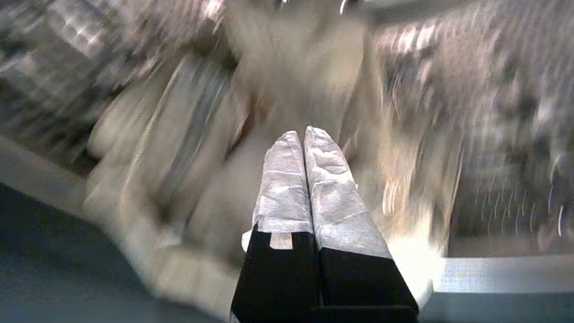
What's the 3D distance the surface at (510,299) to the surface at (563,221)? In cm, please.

6.7cm.

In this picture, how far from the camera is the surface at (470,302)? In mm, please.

234mm.

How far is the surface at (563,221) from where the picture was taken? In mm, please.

240mm.

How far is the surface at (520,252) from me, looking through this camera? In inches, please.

9.4in.

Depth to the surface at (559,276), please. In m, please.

0.220m.

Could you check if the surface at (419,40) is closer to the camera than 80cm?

Yes.

